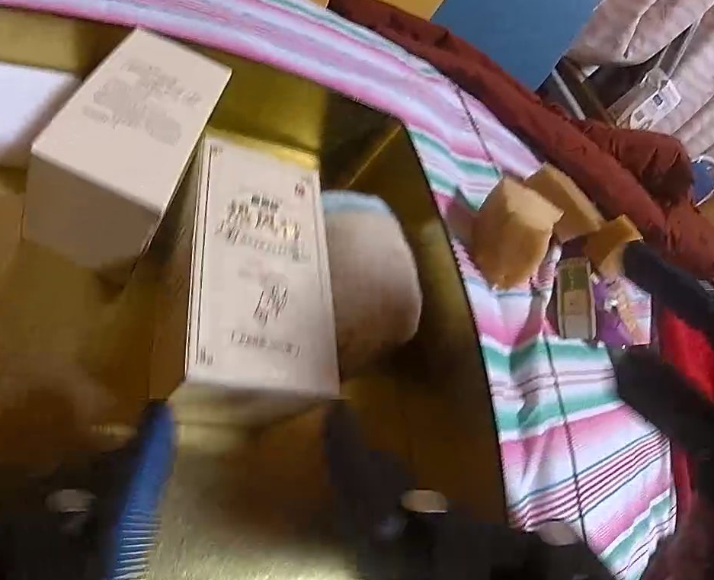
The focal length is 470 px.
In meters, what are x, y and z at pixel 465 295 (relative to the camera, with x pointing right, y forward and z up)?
(0.049, 0.207, -0.002)

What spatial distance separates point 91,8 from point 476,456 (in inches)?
13.27

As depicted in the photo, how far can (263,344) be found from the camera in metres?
0.138

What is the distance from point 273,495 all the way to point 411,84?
369mm

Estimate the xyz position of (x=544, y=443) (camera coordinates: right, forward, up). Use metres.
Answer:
(0.132, 0.292, -0.101)

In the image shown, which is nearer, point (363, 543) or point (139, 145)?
point (363, 543)

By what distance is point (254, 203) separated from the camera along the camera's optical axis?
0.164 metres

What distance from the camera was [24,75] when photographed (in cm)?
16.1

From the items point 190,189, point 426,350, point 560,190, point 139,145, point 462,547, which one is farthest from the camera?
point 560,190

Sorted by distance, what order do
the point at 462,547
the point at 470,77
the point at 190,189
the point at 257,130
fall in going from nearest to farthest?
the point at 462,547 < the point at 190,189 < the point at 257,130 < the point at 470,77

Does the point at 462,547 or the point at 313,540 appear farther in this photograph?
the point at 313,540

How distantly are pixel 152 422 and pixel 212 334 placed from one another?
3.9cm

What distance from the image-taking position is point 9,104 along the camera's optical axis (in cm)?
15.1

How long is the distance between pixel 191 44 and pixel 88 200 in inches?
4.06

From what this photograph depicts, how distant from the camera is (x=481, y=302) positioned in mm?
313

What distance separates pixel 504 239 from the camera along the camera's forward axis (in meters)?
0.304

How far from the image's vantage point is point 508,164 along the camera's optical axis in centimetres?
45.7

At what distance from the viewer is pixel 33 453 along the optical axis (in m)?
0.124

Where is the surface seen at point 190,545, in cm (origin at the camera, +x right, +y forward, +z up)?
(-5.5, 14.3, -9.3)

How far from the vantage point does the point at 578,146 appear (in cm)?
51.5

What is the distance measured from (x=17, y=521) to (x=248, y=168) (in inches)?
5.67

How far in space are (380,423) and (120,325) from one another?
0.409 ft

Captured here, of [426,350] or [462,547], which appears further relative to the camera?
[426,350]
